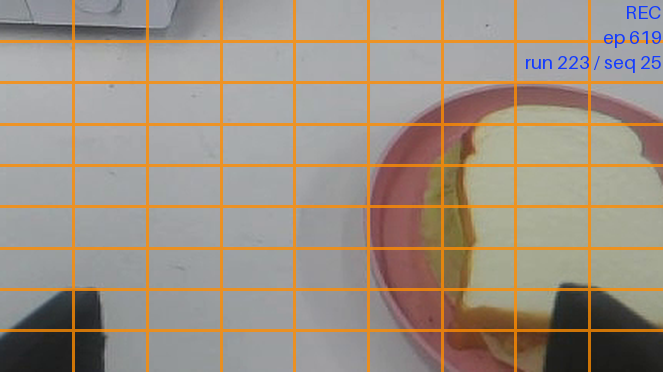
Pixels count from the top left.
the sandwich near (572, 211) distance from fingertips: 28.6 cm
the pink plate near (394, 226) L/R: Right
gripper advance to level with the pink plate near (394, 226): 27.3 cm
